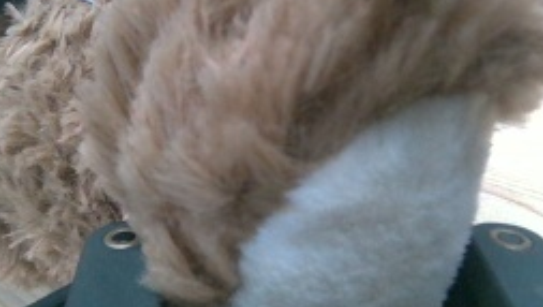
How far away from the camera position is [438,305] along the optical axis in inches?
2.92

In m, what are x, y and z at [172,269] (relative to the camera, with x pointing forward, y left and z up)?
(0.067, 0.014, -0.017)

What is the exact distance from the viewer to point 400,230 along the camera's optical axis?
2.50 inches

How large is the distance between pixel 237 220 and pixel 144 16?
0.03 metres

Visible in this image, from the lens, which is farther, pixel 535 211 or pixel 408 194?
pixel 535 211

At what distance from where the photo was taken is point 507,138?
175mm

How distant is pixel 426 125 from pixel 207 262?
0.116ft

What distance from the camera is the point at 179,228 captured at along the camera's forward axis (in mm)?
67

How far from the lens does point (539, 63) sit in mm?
60

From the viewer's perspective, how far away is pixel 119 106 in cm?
7.0

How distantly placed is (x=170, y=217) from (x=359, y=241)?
2.7 cm

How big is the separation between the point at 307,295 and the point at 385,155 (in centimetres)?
2.2

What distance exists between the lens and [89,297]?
64 mm

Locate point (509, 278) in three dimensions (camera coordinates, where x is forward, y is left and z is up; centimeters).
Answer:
(6.7, -3.3, -1.7)

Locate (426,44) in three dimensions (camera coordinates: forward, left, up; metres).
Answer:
(0.057, -0.019, 0.013)

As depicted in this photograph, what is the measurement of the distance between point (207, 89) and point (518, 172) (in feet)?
0.46

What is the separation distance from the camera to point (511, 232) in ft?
0.26

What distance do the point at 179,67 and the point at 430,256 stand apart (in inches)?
1.72

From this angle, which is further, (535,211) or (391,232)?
(535,211)

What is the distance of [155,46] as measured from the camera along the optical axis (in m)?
0.07

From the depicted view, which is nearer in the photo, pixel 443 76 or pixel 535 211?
pixel 443 76
